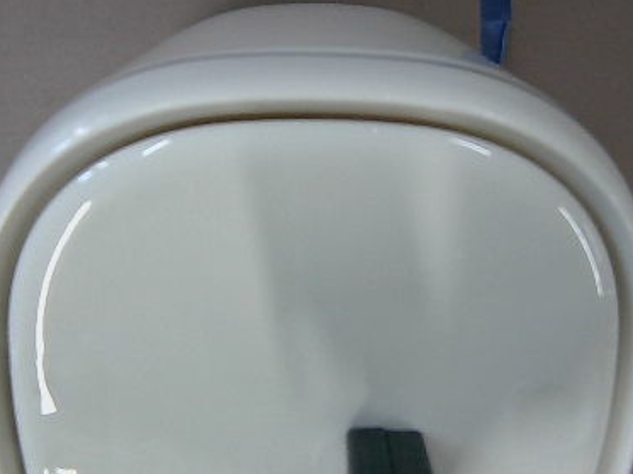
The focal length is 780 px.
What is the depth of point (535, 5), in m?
0.255
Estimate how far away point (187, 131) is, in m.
0.130
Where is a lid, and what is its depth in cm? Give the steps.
Location: (241, 291)
Edges: (8, 370), (619, 322)
Span in the image = sqrt((619 - 8)^2 + (370 - 322)^2) = 613 px
Physical span: about 11.3 cm
Depth = focal length * physical span / span in the image = 780 * 11.3 / 613 = 14.4 cm
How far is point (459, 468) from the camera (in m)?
0.156
